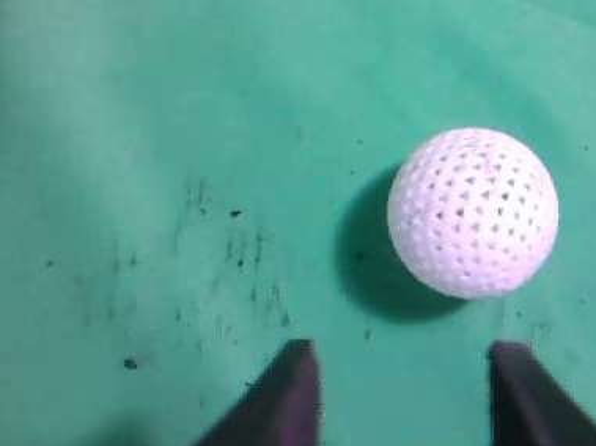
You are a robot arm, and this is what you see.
> Not the length, the width: how wide is the ball, in cm?
4.0 centimeters.
> Tell me the distance from the viewpoint to the ball. Measure in cm.
17.1 centimeters.
